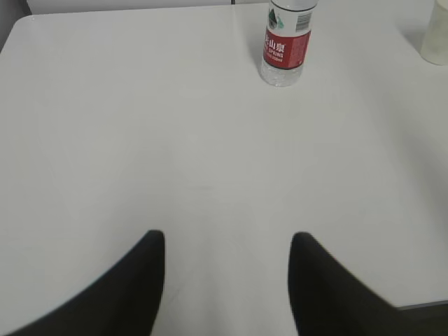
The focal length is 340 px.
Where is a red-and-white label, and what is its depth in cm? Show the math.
Location: (288, 31)
Endpoints: (266, 33), (308, 38)
Span in pixels = √((308 − 266)² + (38 − 33)²) = 42 px
True span ≈ 4.8 cm
Depth = focal length × true span / span in pixels = 340 × 4.8 / 42 = 38.9 cm
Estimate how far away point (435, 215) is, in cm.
32.2
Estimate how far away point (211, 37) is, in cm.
51.6
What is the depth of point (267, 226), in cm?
31.5
